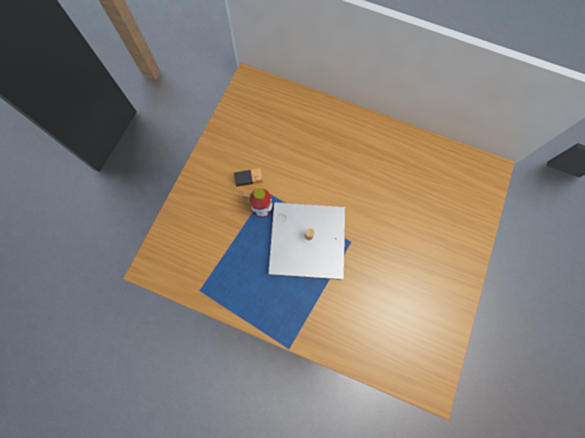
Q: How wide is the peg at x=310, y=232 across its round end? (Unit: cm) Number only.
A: 2.5
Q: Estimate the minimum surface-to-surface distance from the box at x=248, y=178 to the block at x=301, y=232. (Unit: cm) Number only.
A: 8.4
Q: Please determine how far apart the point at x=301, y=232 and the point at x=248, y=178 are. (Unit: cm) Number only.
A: 23.6
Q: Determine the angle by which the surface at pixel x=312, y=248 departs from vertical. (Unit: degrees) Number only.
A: 90
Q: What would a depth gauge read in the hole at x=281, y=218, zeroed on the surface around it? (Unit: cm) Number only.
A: 0.8
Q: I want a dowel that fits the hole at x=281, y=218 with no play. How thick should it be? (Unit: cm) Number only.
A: 3.1
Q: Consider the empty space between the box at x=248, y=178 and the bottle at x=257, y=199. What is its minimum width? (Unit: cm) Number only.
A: 5.3
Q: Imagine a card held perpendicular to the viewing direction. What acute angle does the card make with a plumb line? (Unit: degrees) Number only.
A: 74
